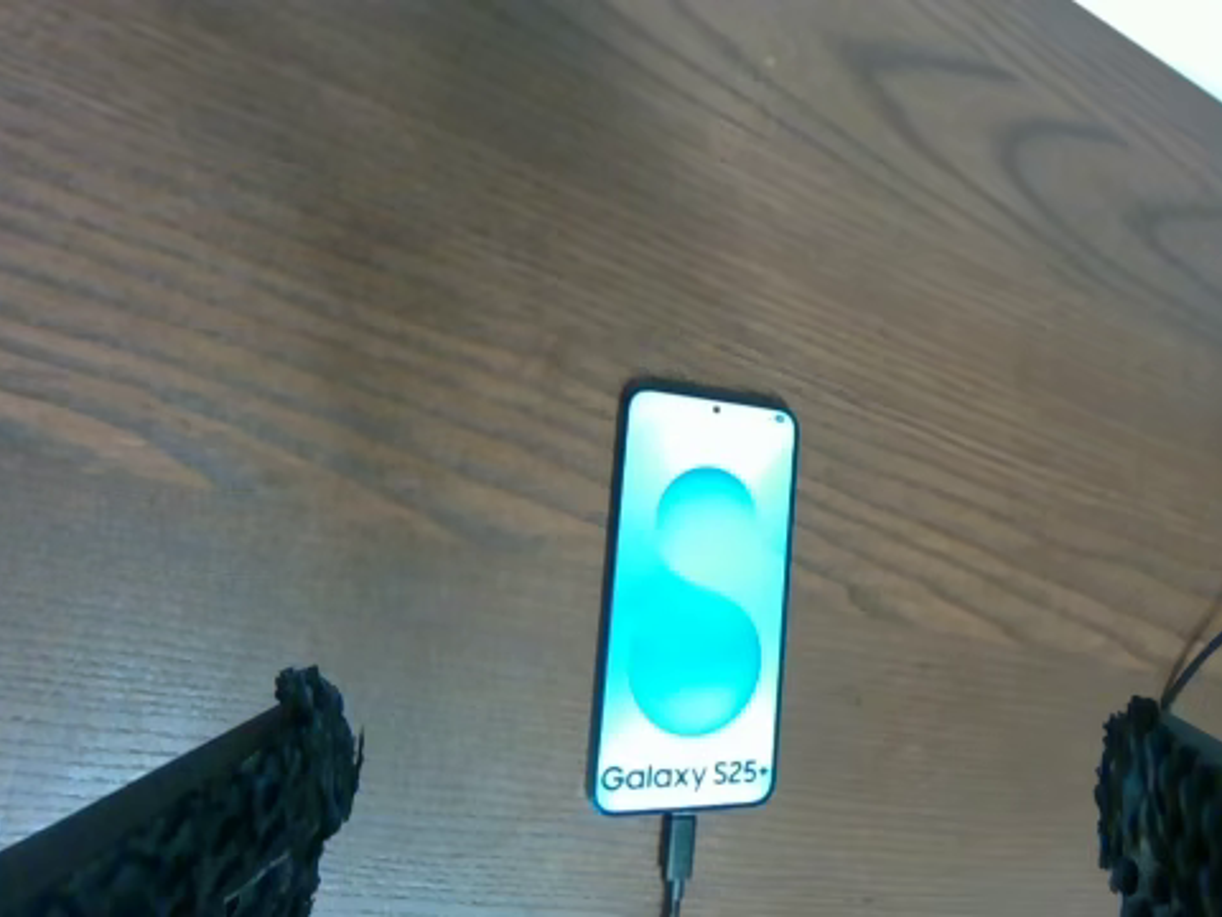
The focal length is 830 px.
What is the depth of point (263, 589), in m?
0.257
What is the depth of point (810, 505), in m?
0.352
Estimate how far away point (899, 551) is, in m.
0.371
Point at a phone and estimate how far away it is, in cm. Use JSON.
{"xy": [701, 526], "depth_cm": 31.8}
